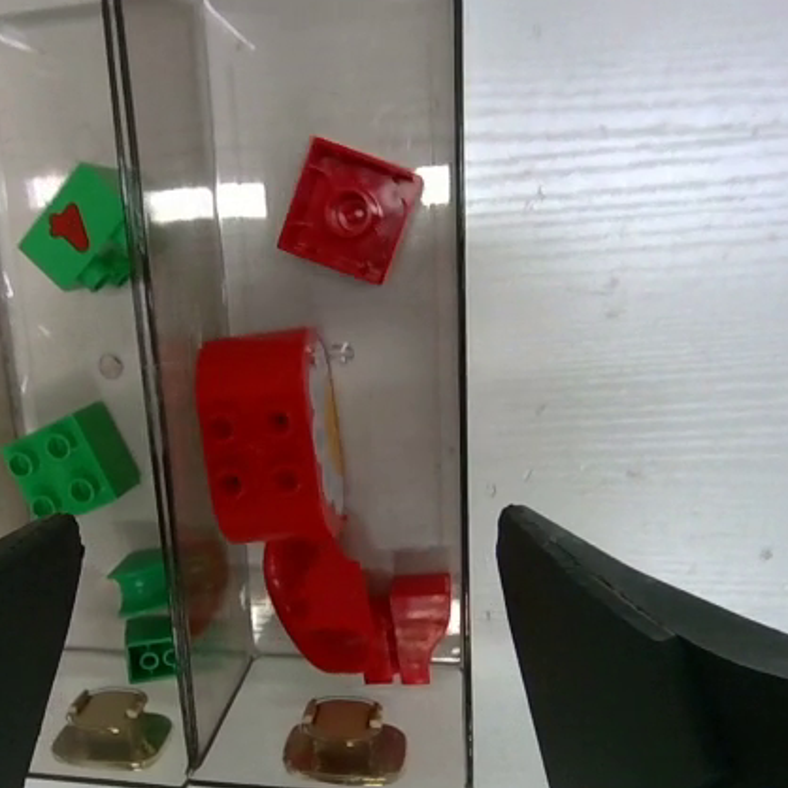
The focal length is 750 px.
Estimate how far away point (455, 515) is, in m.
0.244
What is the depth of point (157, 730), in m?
0.242
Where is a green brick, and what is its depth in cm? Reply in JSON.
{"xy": [72, 466], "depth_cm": 24.2}
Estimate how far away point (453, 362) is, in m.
0.232
